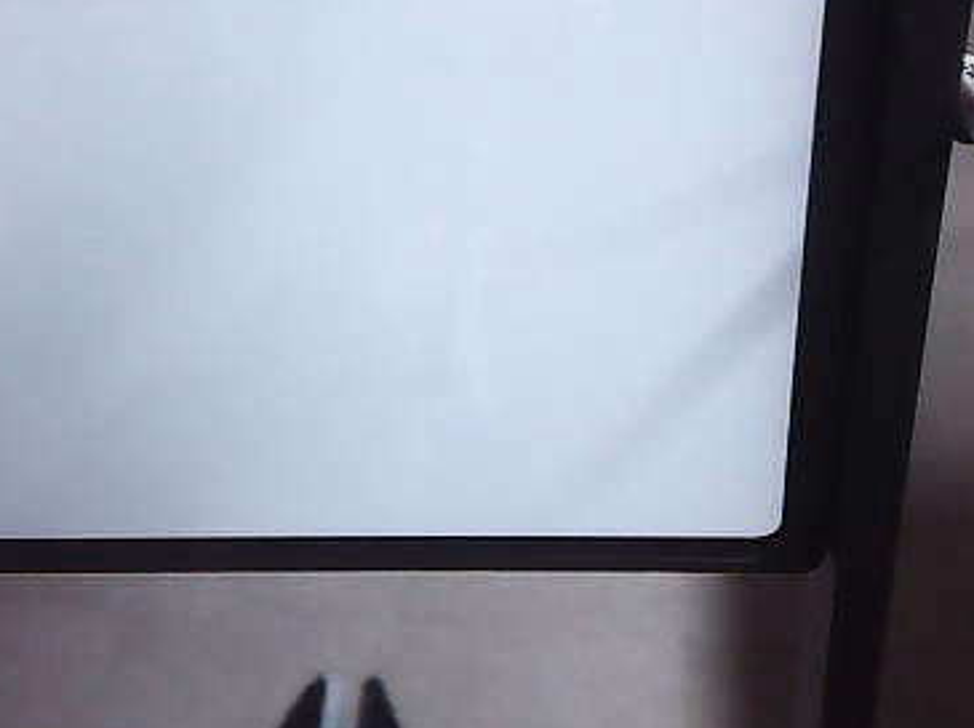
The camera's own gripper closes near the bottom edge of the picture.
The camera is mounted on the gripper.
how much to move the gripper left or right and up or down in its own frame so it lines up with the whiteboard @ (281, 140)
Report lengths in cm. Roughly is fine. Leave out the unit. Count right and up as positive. (-5, -10)
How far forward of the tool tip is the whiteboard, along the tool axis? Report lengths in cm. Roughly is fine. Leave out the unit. 28
